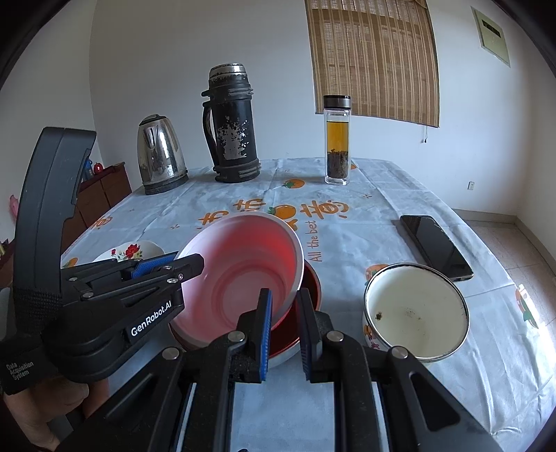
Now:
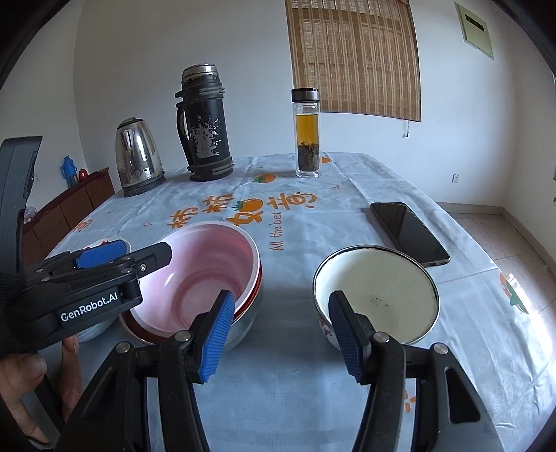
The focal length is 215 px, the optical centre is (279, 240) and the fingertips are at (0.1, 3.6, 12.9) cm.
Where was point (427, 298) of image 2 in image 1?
[458, 315]
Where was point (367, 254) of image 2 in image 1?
[407, 271]
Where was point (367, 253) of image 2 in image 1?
[408, 270]
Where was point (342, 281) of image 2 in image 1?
[384, 295]
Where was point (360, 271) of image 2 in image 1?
[401, 287]
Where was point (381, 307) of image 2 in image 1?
[414, 320]
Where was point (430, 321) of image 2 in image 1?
[460, 336]
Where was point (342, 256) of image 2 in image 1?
[386, 273]
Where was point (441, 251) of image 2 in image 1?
[466, 266]
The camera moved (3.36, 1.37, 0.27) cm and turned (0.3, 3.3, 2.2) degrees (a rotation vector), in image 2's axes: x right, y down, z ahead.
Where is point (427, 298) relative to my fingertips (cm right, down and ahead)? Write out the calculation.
Match in image 1: (458, 315)
Lens distortion: too large to triangulate
Depth by eye: about 13.3 cm
Right of the camera: about 11.4 cm
Down from the camera: about 4.6 cm
Offset = (right, down, depth) - fingertips = (11.4, 4.6, 13.3) - (0.1, 3.6, 12.9) = (11.3, 1.0, 0.4) cm
Would the fingertips close on that exact spot? no
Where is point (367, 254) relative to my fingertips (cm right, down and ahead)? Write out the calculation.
Match in image 1: (407, 271)
Lens distortion: too large to triangulate
Depth by eye: about 18.0 cm
Right of the camera: about 7.8 cm
Down from the camera: about 1.3 cm
Offset = (right, down, depth) - fingertips = (7.8, 1.3, 18.0) - (0.1, 3.6, 12.9) = (7.7, -2.3, 5.1) cm
Would the fingertips close on that exact spot? no
